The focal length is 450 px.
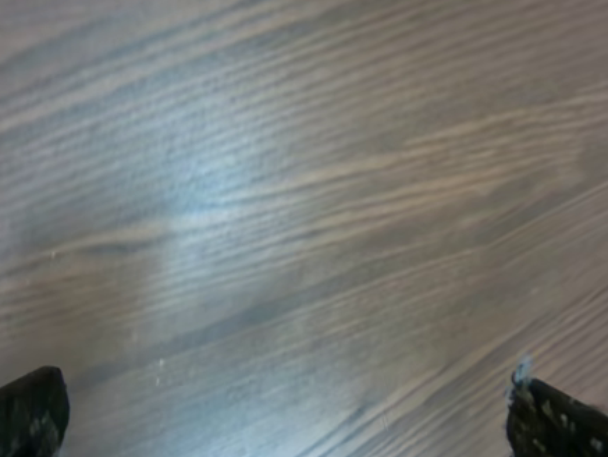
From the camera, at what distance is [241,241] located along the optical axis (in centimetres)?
28.5

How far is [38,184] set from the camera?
0.814 ft

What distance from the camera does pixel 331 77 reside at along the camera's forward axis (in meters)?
0.307

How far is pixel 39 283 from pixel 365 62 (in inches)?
9.78

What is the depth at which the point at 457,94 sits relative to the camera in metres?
0.339

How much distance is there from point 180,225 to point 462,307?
0.213m

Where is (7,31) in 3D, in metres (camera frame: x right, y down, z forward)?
(-0.163, -0.108, 0.245)

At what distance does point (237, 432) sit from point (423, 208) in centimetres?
19.8

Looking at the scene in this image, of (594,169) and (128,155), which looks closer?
(128,155)

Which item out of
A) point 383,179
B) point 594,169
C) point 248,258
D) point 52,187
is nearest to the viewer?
point 52,187

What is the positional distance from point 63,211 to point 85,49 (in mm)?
94

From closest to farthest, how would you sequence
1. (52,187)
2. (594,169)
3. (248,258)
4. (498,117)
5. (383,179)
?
(52,187), (248,258), (383,179), (498,117), (594,169)

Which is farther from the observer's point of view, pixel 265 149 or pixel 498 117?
pixel 498 117

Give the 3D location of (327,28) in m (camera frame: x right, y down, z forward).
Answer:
(0.016, -0.135, 0.307)

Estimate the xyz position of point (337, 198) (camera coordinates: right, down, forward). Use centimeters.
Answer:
(2.2, -2.0, 30.7)

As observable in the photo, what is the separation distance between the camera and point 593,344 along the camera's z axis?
38.0 centimetres

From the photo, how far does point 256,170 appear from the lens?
28.9cm

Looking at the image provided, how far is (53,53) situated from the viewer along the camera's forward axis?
0.827 feet

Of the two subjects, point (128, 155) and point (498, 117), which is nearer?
point (128, 155)

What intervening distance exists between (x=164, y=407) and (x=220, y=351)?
4.6cm

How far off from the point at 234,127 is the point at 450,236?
0.571ft

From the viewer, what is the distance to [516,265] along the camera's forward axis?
0.355m

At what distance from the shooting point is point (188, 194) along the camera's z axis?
27.5 cm
